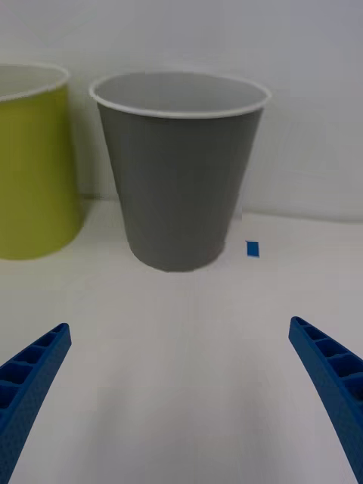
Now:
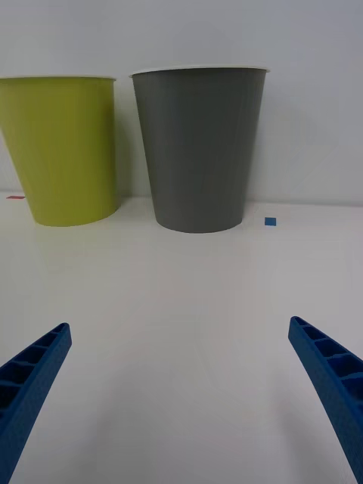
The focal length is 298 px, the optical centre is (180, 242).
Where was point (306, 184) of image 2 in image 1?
[289, 195]
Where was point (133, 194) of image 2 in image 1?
[98, 196]
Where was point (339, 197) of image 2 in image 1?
[321, 209]
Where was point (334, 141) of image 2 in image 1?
[325, 156]
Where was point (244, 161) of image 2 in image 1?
[231, 201]
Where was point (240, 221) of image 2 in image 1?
[221, 250]
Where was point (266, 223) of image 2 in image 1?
[249, 252]
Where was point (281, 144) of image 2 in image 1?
[268, 154]
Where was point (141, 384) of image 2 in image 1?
out of view
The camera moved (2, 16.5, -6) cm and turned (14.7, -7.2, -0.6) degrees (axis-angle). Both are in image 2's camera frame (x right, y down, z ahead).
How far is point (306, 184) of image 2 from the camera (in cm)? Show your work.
Match in image 1: (289, 195)
Lens distortion: small
Without the rotation = (289, 195) rotated by (-14.7, 7.2, 0.6) degrees = (333, 273)
Parallax in y = 273 - 184 = 89 px
Pixels from centre = 273 - 242 = 31 px
Depth = (focal length · move down - pixels from centre · move ahead) / parallax = (298 · 16.5 - 31 · (-6)) / 89 = (4917 - (-186)) / 89 = 5103 / 89 = 57.3 cm
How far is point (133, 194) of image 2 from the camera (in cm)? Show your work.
Match in image 1: (98, 196)
Lens distortion: small
Without the rotation = (98, 196) rotated by (-14.7, 7.2, 0.6) degrees = (138, 273)
Parallax in y = 273 - 194 = 79 px
Pixels from centre = 273 - 242 = 31 px
Depth = (focal length · move down - pixels from centre · move ahead) / parallax = (298 · 16.5 - 31 · (-6)) / 79 = (4917 - (-186)) / 79 = 5103 / 79 = 64.6 cm
